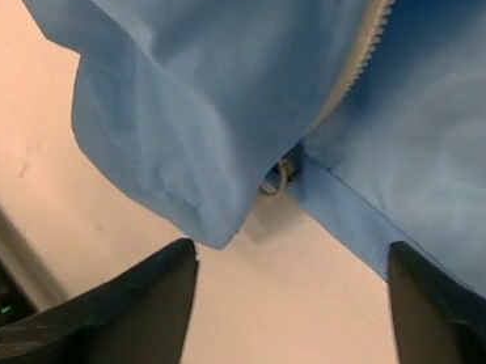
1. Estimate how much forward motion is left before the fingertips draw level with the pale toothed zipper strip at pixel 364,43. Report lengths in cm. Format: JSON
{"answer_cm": 5.0}
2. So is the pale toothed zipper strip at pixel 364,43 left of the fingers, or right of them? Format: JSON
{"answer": "right"}
